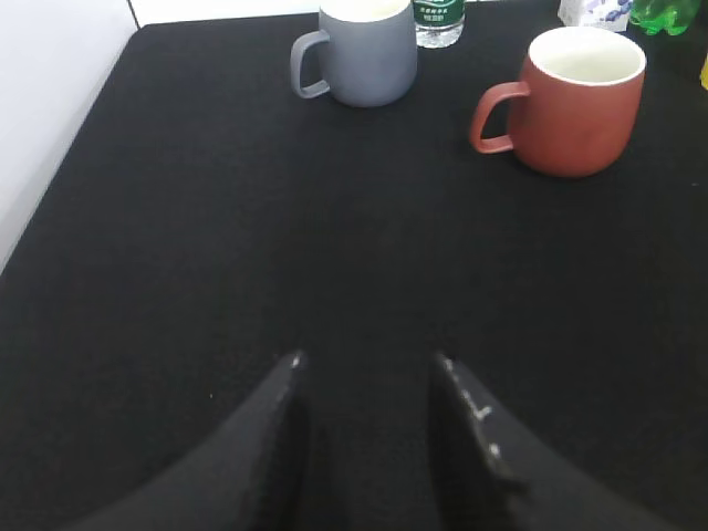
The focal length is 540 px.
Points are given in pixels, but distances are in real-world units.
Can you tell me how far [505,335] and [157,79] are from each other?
1.406 ft

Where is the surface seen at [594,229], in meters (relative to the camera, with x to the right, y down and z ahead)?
(0.167, -0.012, 0.381)

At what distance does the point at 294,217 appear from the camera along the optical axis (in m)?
0.41

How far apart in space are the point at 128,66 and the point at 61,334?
335 millimetres

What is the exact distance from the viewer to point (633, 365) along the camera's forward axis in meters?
0.31

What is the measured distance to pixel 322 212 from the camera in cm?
40.8

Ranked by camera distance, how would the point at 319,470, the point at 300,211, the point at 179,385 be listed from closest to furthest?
the point at 319,470 → the point at 179,385 → the point at 300,211

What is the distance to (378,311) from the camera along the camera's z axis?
34.4 cm

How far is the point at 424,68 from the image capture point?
53.9 cm

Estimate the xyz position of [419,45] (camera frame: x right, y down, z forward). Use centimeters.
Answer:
(6.8, -20.9, 56.8)

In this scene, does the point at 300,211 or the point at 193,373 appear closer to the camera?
the point at 193,373

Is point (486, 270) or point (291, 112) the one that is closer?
point (486, 270)

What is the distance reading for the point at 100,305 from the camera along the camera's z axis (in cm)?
36.1

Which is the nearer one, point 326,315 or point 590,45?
point 326,315

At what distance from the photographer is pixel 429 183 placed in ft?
1.39

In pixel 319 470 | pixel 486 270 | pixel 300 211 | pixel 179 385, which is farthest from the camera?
pixel 300 211

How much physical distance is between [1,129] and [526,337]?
432 millimetres

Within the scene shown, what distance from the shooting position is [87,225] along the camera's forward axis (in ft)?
1.36

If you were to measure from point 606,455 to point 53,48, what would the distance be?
54.6 centimetres

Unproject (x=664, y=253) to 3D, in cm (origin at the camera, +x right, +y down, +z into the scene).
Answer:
(20.5, 0.5, 36.3)

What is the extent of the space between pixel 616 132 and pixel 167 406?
34.6 centimetres

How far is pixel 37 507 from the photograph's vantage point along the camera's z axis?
0.909 feet

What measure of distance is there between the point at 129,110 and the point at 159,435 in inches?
13.19
